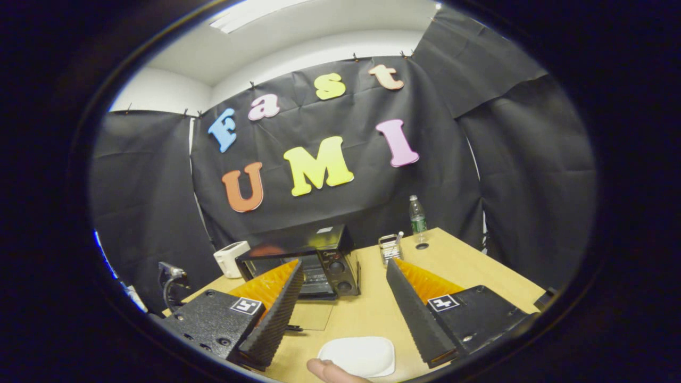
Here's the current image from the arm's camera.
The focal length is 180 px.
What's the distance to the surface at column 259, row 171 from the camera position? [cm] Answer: Maybe 94.8 cm.
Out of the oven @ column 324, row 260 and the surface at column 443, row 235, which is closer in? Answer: The oven @ column 324, row 260 is closest.
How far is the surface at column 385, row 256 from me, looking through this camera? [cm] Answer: Estimated at 54.5 cm.
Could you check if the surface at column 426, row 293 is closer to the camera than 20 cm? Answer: Yep.
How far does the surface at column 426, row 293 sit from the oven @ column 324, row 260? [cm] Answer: 33.9 cm
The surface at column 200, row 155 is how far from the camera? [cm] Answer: 96.5 cm or so.
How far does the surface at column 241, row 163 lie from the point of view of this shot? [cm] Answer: 96.3 cm, roughly.
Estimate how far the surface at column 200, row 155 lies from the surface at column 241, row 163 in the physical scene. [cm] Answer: That's roughly 47.1 cm.
